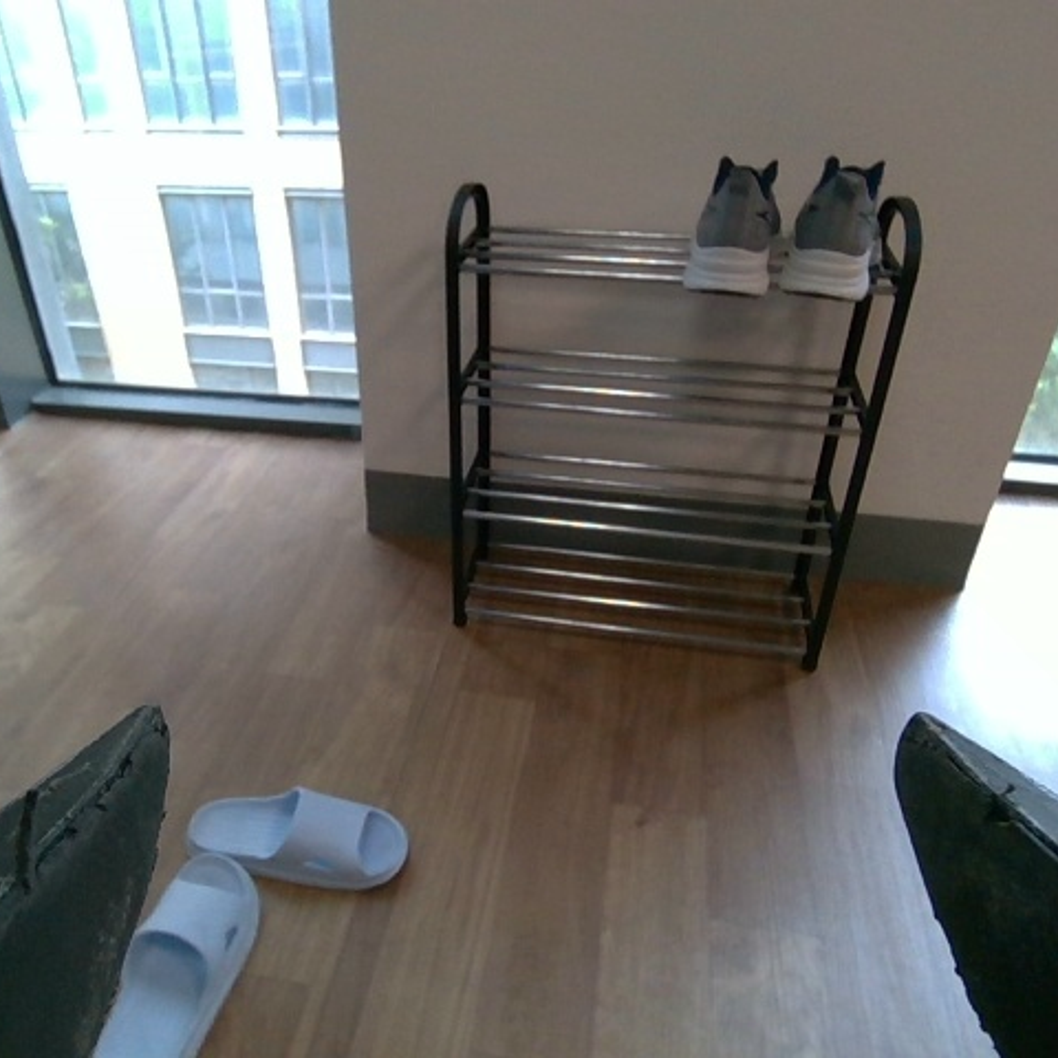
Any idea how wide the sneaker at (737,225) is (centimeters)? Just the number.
6.8
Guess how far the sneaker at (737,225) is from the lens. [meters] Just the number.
0.772
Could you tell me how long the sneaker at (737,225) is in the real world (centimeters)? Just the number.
11.1
